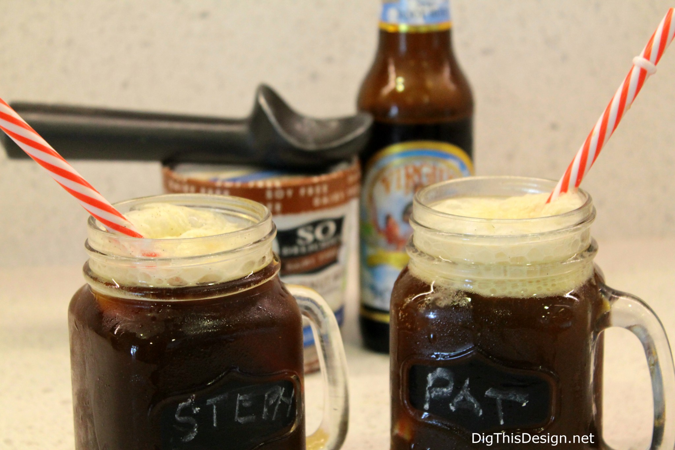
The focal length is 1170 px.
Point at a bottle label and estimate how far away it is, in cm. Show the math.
Pixel: (397, 210)
Edge pixels: (362, 313), (425, 140)
Span in the image = √((425 − 362)² + (313 − 140)²) = 184 px
True span ≈ 9.6 cm
Depth = focal length × true span / span in the image = 1170 × 9.6 / 184 = 61.0 cm
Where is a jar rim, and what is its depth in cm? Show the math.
Pixel: (189, 201)
Edge pixels: (88, 237), (271, 216)
Span in the image = √((271 − 88)² + (237 − 216)²) = 184 px
True span ≈ 6.9 cm
Depth = focal length × true span / span in the image = 1170 × 6.9 / 184 = 43.9 cm
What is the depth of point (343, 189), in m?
0.585
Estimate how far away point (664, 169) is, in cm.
80.0
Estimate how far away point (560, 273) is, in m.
0.411
